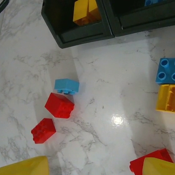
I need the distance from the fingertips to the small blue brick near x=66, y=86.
8.1 inches.
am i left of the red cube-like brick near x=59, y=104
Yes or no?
No.
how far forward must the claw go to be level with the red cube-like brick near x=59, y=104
7.3 inches.
